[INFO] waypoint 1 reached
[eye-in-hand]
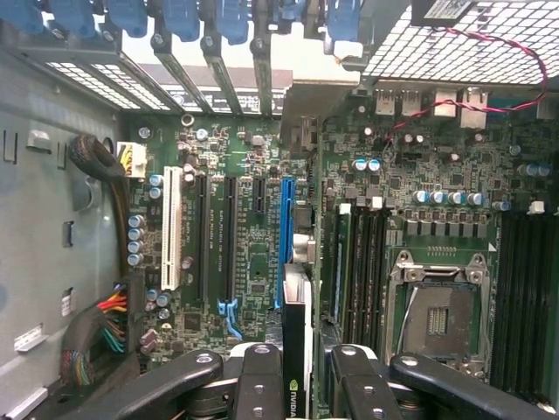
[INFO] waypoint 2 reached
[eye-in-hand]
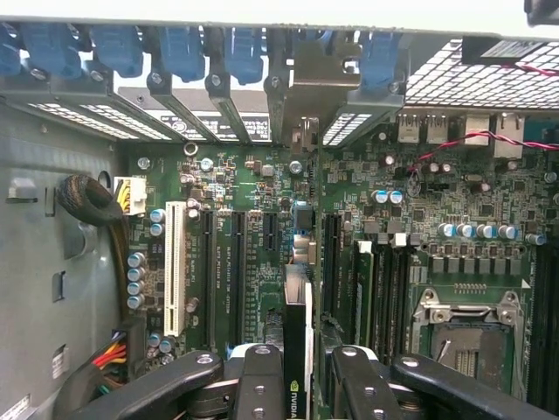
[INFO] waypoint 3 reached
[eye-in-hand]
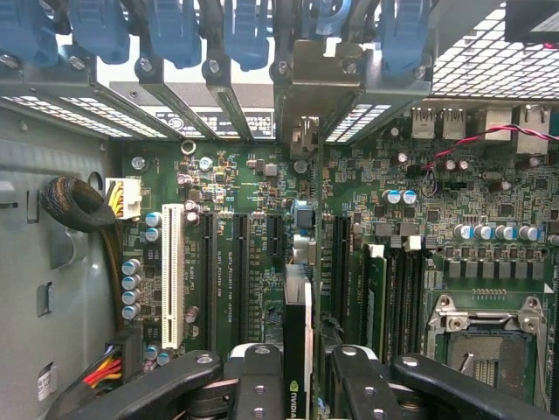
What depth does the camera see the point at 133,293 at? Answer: 0.211 m
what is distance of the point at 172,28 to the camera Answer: 0.087 m
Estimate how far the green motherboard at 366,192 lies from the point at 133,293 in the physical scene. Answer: 0.157 m
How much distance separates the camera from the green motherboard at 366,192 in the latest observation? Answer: 0.212 m
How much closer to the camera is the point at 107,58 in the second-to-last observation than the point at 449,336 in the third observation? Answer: 0.109 m
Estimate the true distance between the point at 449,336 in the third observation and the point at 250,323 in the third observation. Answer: 0.126 m
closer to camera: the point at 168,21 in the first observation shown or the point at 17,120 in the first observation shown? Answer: The point at 168,21 in the first observation shown
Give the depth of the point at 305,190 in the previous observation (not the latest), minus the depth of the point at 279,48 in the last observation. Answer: 0.129 m
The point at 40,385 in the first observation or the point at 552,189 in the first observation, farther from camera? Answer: The point at 552,189 in the first observation
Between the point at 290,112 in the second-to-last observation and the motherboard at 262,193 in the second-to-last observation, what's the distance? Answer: 0.098 m
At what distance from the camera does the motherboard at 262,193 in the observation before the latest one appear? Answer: 0.229 m
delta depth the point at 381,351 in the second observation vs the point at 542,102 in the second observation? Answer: 0.050 m
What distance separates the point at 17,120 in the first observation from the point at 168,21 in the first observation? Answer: 0.085 m
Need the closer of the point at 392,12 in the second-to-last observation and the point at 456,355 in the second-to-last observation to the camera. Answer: The point at 392,12 in the second-to-last observation
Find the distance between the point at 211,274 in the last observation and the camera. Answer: 0.215 m
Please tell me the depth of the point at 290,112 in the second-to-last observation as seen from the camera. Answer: 0.136 m
